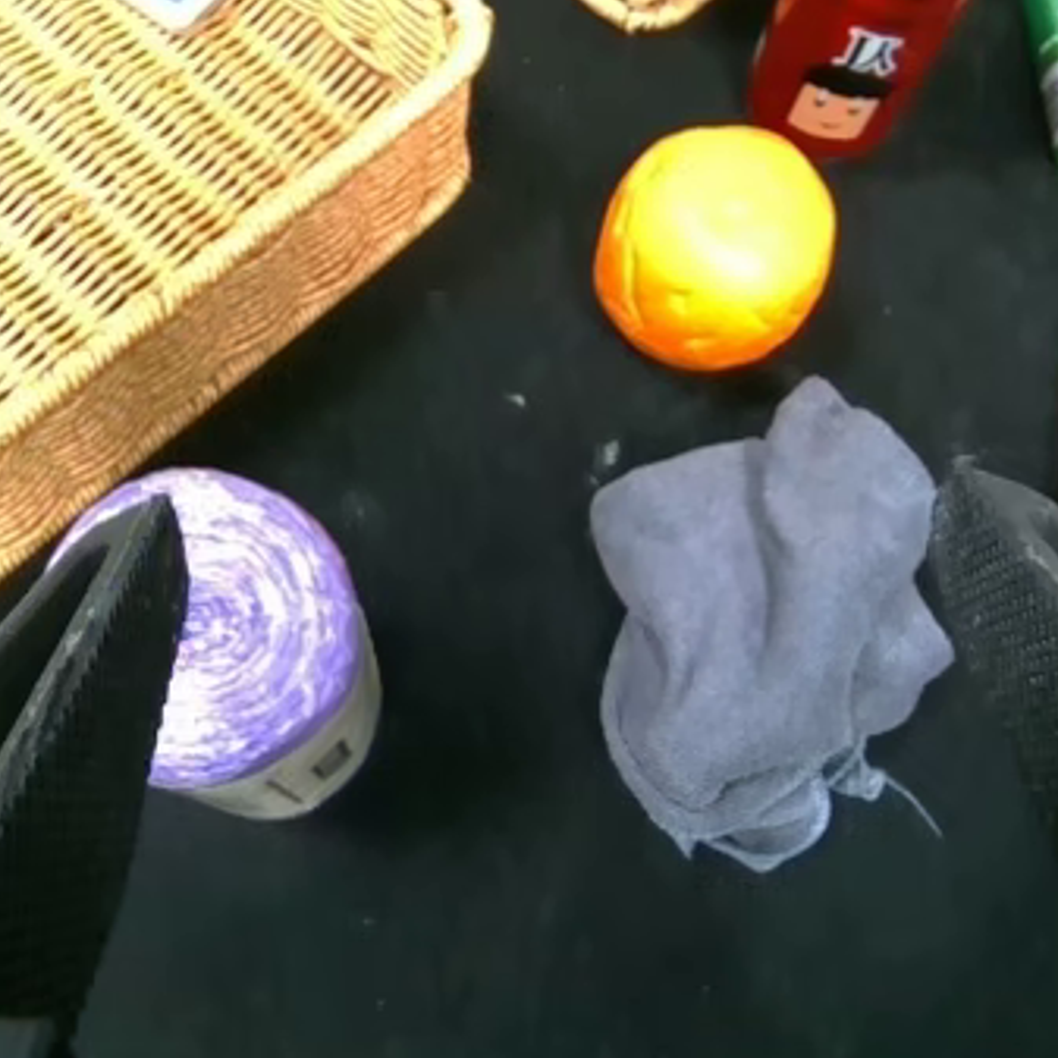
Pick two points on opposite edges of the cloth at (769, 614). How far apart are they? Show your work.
Real span ≈ 11.9 cm
Edge pixels: (752, 437), (794, 856)
Span in pixels = √((794 − 752)² + (856 − 437)²) = 421 px
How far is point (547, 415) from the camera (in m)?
0.333
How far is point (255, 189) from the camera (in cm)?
34.1
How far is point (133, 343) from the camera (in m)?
0.266
